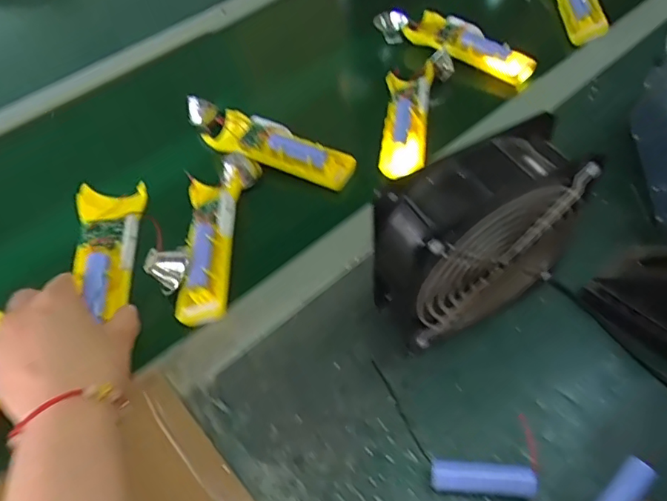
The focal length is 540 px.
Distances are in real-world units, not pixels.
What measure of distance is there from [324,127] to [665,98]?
25.16 inches

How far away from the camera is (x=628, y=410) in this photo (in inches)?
15.18

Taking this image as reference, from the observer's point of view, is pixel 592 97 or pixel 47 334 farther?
pixel 592 97

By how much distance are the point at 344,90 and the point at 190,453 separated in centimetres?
69.7

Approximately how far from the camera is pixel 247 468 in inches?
14.85

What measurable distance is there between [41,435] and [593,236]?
447 millimetres

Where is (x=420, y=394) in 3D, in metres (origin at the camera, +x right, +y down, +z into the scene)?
(0.066, 0.109, 0.403)

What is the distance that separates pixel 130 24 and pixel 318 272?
1.662ft

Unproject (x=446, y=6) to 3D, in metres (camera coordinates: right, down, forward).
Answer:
(0.177, -0.383, 0.840)

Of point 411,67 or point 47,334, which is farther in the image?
point 411,67

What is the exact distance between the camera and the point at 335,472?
374 millimetres

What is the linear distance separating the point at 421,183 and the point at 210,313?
0.211 m

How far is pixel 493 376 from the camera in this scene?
1.314 ft

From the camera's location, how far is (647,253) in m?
0.415

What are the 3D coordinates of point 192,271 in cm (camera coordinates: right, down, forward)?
(-12.0, 1.8, 45.6)

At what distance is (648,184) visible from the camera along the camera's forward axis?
1.542ft

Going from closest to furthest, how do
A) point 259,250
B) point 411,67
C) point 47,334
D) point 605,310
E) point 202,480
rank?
1. point 47,334
2. point 202,480
3. point 605,310
4. point 259,250
5. point 411,67

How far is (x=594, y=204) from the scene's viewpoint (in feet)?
1.613

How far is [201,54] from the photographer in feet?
3.239

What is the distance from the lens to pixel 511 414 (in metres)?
0.385

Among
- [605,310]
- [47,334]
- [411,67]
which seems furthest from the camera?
[411,67]

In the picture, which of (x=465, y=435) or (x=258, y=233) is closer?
(x=465, y=435)

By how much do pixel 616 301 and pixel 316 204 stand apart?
278mm
